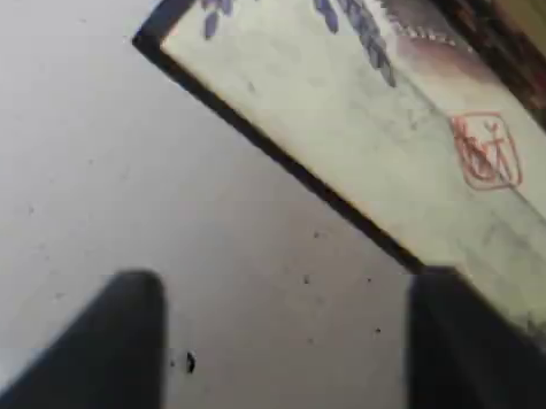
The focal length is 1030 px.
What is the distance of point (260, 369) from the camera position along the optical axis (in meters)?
0.235

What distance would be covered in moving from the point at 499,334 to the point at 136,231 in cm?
14.0

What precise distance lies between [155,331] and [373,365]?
15.0cm

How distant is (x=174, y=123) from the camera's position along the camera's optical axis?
0.809 ft

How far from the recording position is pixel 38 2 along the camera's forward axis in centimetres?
23.7

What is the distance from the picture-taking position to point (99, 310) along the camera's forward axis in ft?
0.351

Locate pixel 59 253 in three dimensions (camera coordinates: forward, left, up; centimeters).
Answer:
(21.9, 4.5, -1.0)

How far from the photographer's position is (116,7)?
248 millimetres

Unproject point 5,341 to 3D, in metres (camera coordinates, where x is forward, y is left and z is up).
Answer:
(0.208, 0.052, -0.027)

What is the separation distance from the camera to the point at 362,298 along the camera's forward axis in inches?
10.04

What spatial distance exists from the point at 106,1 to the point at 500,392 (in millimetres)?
181

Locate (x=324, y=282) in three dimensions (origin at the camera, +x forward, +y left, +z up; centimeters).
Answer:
(25.1, -1.2, -1.8)

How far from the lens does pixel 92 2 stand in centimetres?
24.5

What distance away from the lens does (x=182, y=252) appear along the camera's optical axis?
234mm

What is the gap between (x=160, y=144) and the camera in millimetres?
243

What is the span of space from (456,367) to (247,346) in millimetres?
141

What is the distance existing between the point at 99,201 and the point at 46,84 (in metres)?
0.030
